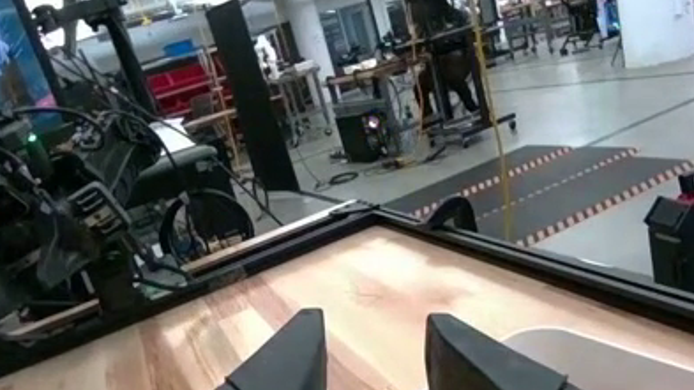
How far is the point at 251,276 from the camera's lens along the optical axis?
735mm

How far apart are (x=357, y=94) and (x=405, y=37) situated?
59.5 centimetres

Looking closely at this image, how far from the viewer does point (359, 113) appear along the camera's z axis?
4.834 m

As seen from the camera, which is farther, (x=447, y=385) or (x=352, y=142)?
(x=352, y=142)

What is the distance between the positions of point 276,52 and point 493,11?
2.050 metres

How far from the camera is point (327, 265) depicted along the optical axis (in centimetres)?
70.0

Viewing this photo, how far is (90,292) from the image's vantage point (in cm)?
75.1

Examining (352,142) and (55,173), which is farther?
(352,142)

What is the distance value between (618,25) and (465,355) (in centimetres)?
598.2

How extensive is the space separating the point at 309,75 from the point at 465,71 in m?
1.289

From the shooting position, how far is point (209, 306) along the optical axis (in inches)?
26.30

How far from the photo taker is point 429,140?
504.9 centimetres

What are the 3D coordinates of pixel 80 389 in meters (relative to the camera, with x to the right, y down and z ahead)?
(-0.263, 0.191, 0.541)

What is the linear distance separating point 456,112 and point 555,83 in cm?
102.2

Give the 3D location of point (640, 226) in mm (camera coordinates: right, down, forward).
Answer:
(1253, 140, 2496)

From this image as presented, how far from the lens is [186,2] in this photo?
4741 millimetres

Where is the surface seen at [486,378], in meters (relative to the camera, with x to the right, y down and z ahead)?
(0.018, 0.024, 0.075)

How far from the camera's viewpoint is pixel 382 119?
485.7cm

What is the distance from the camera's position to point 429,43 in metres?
4.649

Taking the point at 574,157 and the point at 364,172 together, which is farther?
the point at 364,172

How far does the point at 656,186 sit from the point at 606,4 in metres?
3.183

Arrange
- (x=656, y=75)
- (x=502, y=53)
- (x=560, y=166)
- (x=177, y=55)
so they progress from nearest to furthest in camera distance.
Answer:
1. (x=560, y=166)
2. (x=177, y=55)
3. (x=656, y=75)
4. (x=502, y=53)

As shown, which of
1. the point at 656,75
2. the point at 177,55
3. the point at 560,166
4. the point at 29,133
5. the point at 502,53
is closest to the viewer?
the point at 29,133
